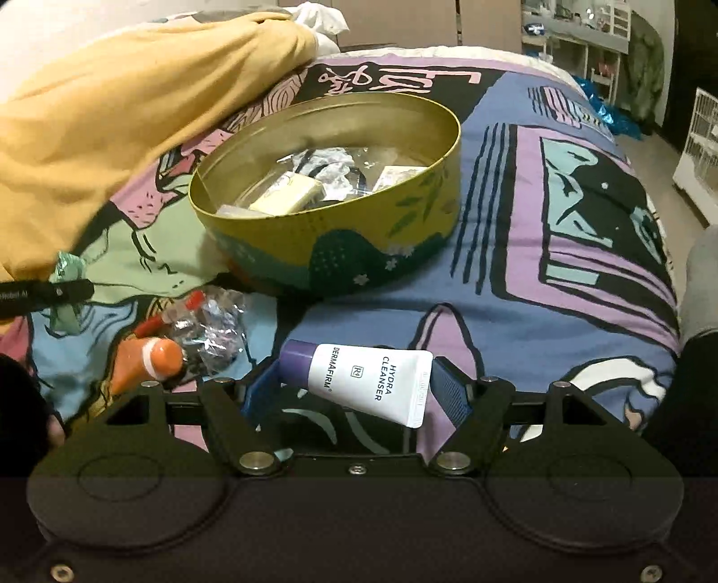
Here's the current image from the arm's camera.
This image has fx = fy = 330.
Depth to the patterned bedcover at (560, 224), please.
27.7 cm
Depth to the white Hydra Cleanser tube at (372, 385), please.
12.4 cm
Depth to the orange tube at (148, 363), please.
20.6 cm
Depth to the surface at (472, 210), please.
30.8 cm
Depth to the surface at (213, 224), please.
24.0 cm
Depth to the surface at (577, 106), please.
46.8 cm
